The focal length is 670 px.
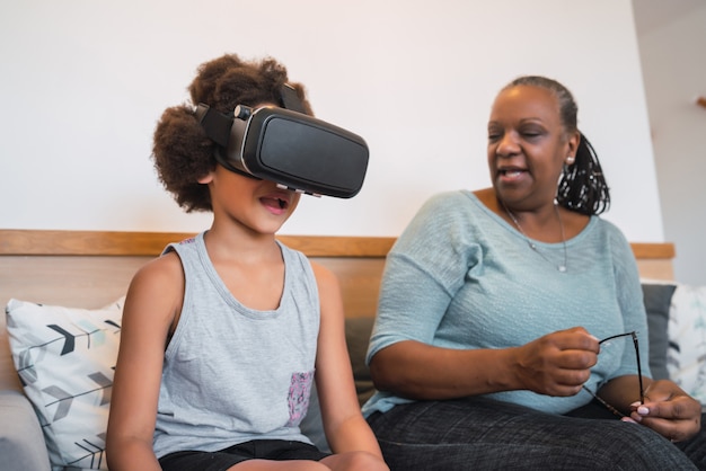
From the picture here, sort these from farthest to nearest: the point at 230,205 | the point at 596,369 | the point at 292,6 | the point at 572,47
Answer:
the point at 572,47 > the point at 292,6 > the point at 596,369 > the point at 230,205

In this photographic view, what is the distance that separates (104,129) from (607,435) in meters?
1.17

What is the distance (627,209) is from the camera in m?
2.40

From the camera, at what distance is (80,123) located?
1.45 meters

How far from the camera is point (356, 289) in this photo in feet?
5.71

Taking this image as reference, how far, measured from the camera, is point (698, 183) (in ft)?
12.2

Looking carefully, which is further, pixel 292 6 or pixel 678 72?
pixel 678 72

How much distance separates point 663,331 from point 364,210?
85 cm

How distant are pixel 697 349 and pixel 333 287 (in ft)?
3.85

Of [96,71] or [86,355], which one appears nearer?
[86,355]

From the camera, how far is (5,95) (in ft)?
4.50

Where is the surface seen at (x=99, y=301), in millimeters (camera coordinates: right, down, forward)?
(-528, 138, 1405)

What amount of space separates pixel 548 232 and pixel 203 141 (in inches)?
30.2

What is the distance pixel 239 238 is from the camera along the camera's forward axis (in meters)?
1.04

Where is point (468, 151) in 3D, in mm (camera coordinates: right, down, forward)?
(350, -254, 2037)

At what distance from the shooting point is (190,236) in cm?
149

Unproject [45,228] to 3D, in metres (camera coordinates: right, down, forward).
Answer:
(-0.63, -0.02, 1.39)

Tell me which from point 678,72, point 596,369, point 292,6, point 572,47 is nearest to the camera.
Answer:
point 596,369

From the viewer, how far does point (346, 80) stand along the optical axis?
5.99 ft

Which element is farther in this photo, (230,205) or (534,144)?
(534,144)

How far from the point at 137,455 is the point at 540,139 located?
97 cm

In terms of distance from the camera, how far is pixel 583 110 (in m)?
2.36

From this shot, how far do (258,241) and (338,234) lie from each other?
0.72m
